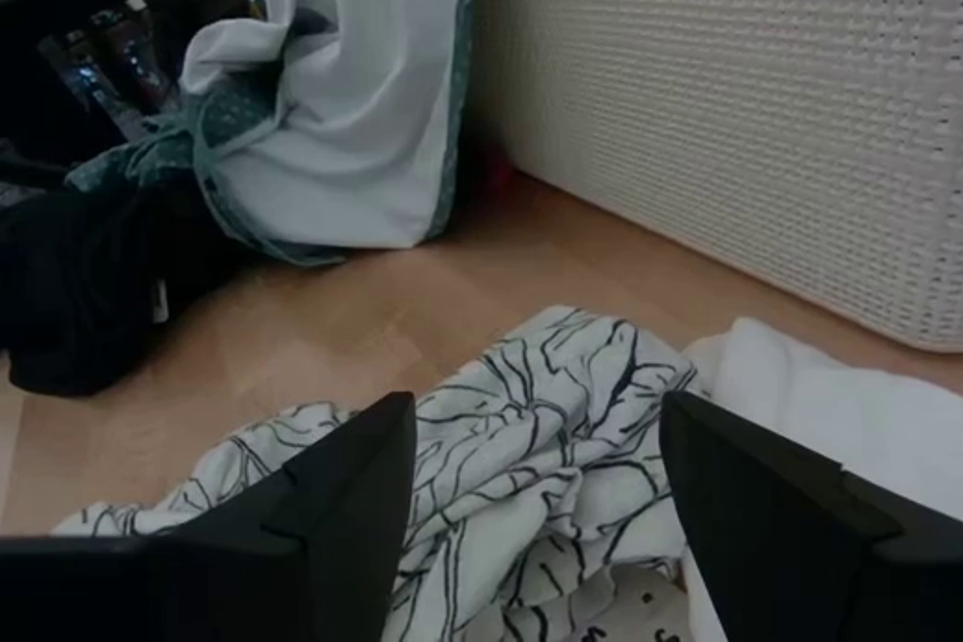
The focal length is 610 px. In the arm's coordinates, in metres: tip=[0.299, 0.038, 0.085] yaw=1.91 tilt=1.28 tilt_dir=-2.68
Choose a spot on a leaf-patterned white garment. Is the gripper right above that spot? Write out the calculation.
Leaf-patterned white garment: pixel (542, 503)
Going straight down, the gripper lands at: (625, 577)
Gap right in the image ≈ -0.015 m
Gap up in the image ≈ 0.014 m
Image right, in the arm's axes = (cos(yaw), sin(yaw)) = (cos(1.91), sin(1.91)) = (-0.333, 0.943)
Image up, in the arm's axes = (-sin(yaw), cos(yaw)) = (-0.943, -0.333)
Move = gap right × image right + gap up × image up = -0.015 × (-0.333, 0.943) + 0.014 × (-0.943, -0.333) = (-0.008, -0.019) m
Goal = tip + move = (0.299, 0.038) + (-0.008, -0.019) = (0.291, 0.019) m
Distance to move = √((-0.008)² + (-0.019)²) = 0.021 m
Lined up (within 0.02 m)? 0.021 ≥ 0.02, so no
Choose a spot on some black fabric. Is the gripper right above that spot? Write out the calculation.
Black fabric: pixel (52, 286)
Going straight down, the gripper lands at: (625, 577)
Gap right in the image ≈ -0.303 m
Gap up in the image ≈ 0.217 m
Image right, in the arm's axes = (cos(yaw), sin(yaw)) = (cos(1.91), sin(1.91)) = (-0.333, 0.943)
Image up, in the arm's axes = (-sin(yaw), cos(yaw)) = (-0.943, -0.333)
Move = gap right × image right + gap up × image up = -0.303 × (-0.333, 0.943) + 0.217 × (-0.943, -0.333) = (-0.104, -0.358) m
Goal = tip + move = (0.299, 0.038) + (-0.104, -0.358) = (0.195, -0.320) m
Distance to move = √((-0.104)² + (-0.358)²) = 0.373 m
Lined up (within 0.02 m)? 0.373 ≥ 0.02, so no
